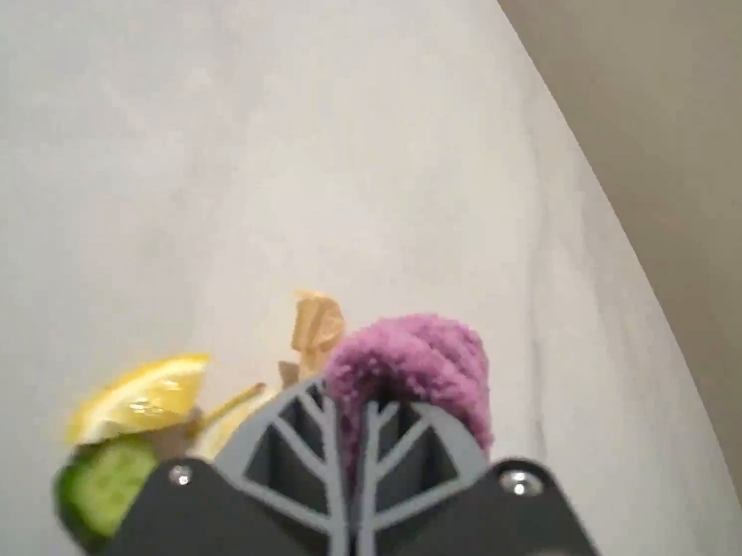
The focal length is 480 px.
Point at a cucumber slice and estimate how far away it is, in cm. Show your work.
Pixel: (99, 484)
Endpoints: (70, 530), (129, 434)
Apparent size = √((129 − 70)² + (530 − 434)²) = 113 px
True size ≈ 2.4 cm
Distance from the camera = focal length × true size / apparent size = 480 × 2.4 / 113 = 10.2 cm
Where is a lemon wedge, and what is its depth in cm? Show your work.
Pixel: (156, 395)
Endpoints: (70, 420), (200, 383)
Apparent size = √((200 − 70)² + (420 − 383)²) = 135 px
True size ≈ 3.1 cm
Distance from the camera = focal length × true size / apparent size = 480 × 3.1 / 135 = 11.0 cm
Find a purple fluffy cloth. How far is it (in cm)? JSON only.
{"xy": [416, 358], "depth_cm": 9.6}
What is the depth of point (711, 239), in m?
0.771
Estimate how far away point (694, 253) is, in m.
0.793
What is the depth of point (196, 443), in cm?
12.5
